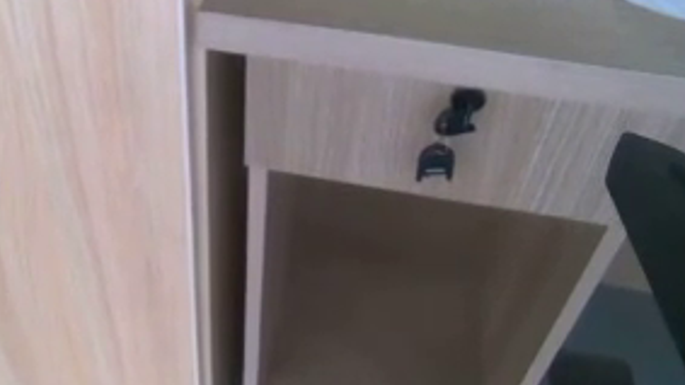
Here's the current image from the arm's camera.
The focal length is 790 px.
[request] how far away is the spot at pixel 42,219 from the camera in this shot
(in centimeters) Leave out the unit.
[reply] 63.9
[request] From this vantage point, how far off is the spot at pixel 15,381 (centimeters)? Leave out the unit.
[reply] 85.3
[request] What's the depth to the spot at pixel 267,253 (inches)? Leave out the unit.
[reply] 28.2
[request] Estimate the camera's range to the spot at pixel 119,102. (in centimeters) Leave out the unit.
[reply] 53.8
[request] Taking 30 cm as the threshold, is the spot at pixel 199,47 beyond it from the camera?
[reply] Yep.
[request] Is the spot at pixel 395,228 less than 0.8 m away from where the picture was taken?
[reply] Nope.
